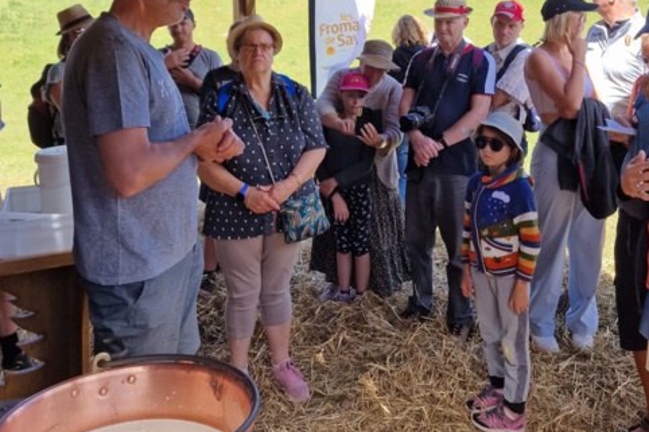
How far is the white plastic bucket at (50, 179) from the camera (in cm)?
270.3
